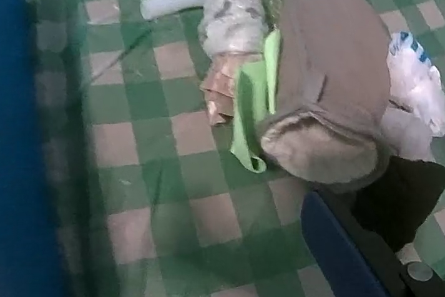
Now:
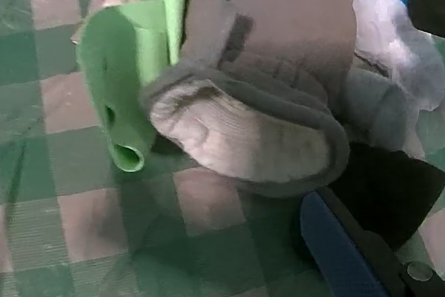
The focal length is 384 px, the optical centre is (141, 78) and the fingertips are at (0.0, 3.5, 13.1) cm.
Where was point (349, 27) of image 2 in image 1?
[385, 79]
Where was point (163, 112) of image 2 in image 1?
[271, 136]
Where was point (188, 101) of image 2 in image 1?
[287, 129]
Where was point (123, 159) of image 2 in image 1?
[252, 165]
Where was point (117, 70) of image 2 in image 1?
[242, 109]
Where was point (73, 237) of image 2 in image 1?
[202, 229]
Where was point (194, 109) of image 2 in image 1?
[287, 136]
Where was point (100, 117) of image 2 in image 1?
[217, 143]
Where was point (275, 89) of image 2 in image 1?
[346, 118]
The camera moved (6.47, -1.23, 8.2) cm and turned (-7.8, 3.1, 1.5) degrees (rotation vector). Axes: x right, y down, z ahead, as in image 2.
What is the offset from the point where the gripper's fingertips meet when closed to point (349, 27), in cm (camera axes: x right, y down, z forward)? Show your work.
Same point in image 1: (385, 79)
Lens distortion: too large to triangulate
Estimated depth ≈ 16.5 cm
Right of the camera ≈ 10.0 cm
Down from the camera ≈ -2.5 cm
Offset = (right, down, depth) - fingertips = (10.0, -2.5, 16.5) - (0.0, 3.5, 13.1) = (10.0, -6.0, 3.4) cm
Between the fingers? no
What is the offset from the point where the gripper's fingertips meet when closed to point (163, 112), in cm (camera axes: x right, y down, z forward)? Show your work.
Same point in image 1: (271, 136)
Lens distortion: too large to triangulate
Estimated depth ≈ 17.3 cm
Right of the camera = (x - centre x) · depth / focal length = (163 - 141) · 17.3 / 384 = 1.0 cm
Down from the camera = (y - centre y) · depth / focal length = (112 - 78) · 17.3 / 384 = 1.5 cm
Offset = (right, down, depth) - fingertips = (1.0, 1.5, 17.3) - (0.0, 3.5, 13.1) = (1.0, -2.0, 4.2) cm
Between the fingers? no
